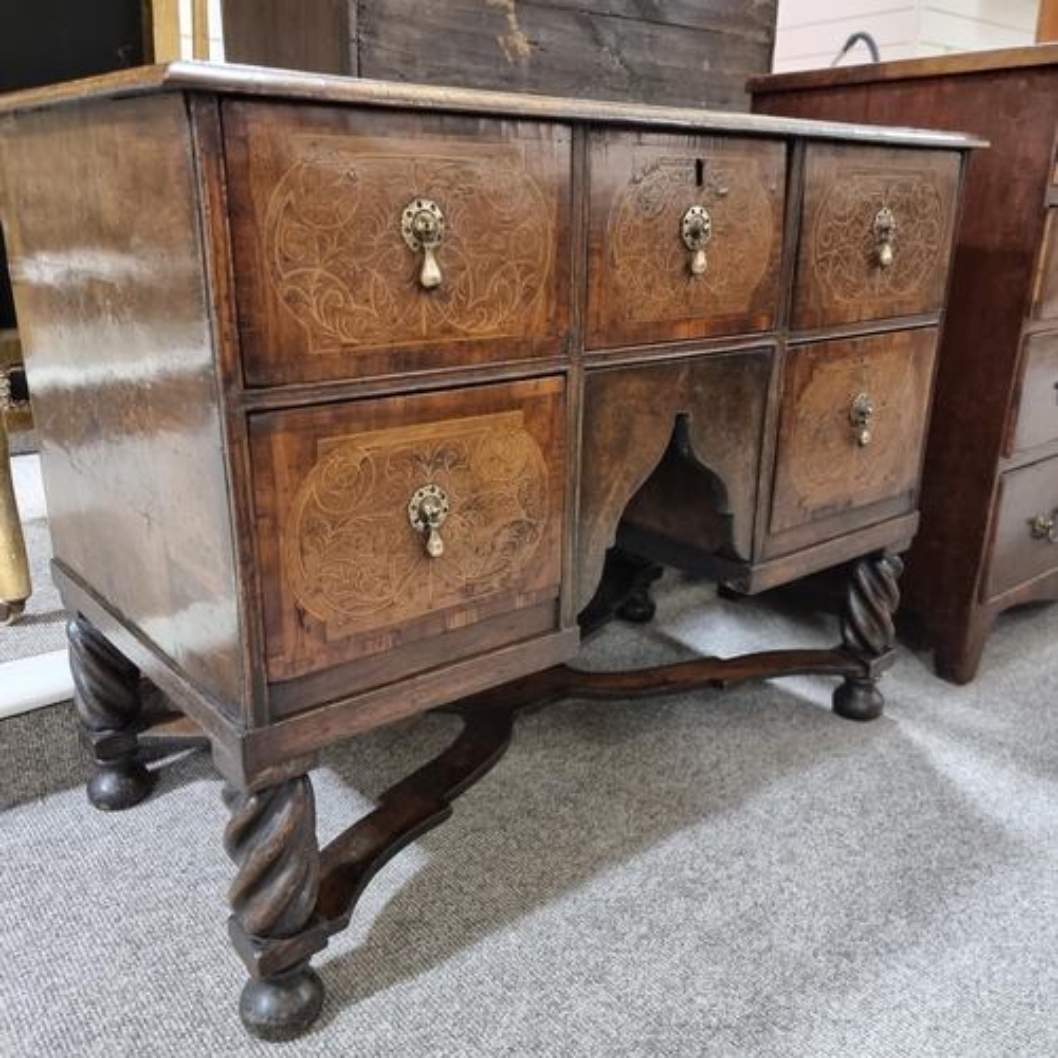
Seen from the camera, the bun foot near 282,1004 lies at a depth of 148 cm.
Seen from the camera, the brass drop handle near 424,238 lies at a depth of 133 cm.
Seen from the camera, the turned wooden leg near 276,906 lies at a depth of 144 cm.
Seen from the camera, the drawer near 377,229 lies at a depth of 131 cm.
